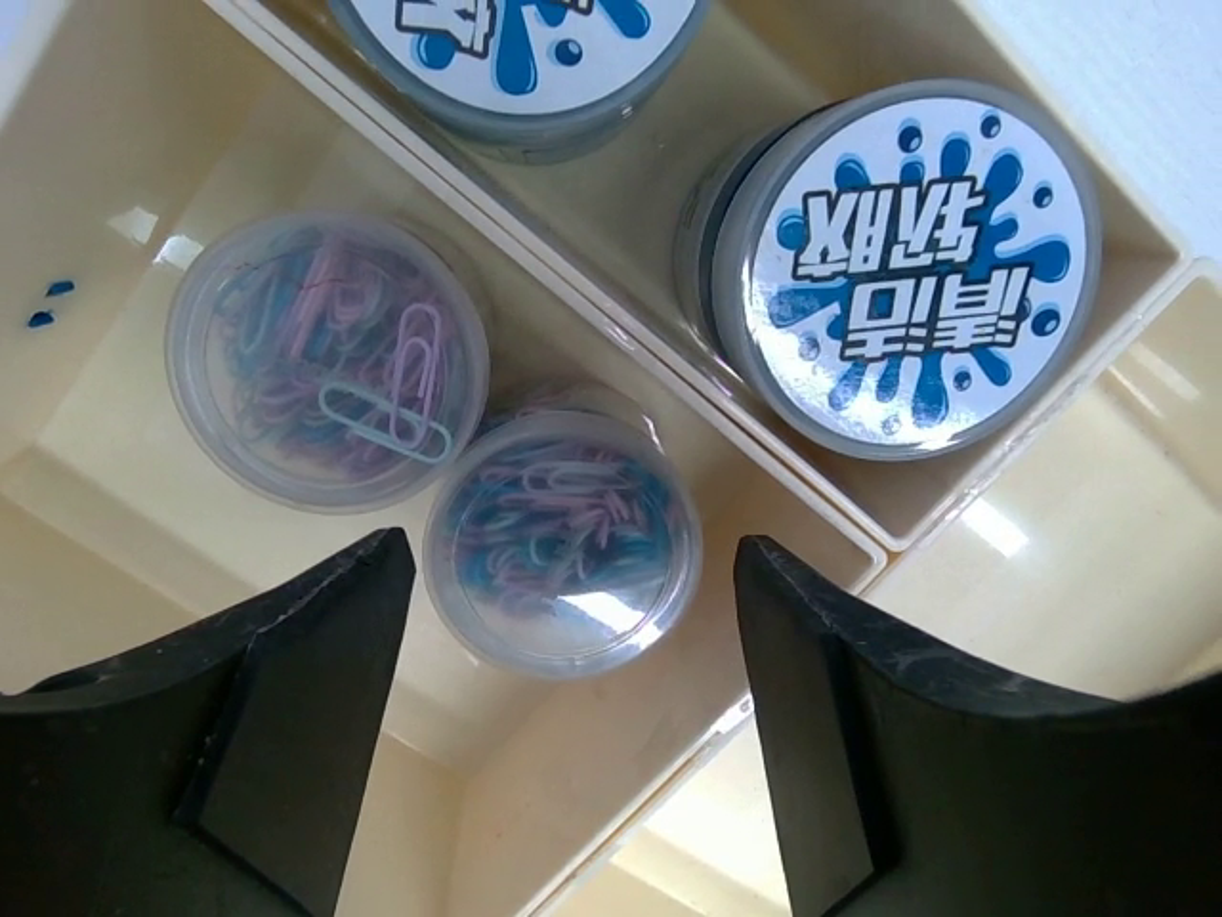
Ignore everything else; how wide is the blue-lidded jar seen at x=888, y=258 (metres)? Number only. 0.066
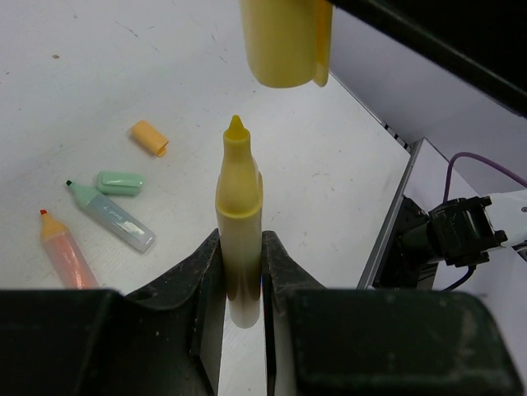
Ignore everything else; how wide is the green cap seen at x=114, y=183 (metres)? Number only. 0.023
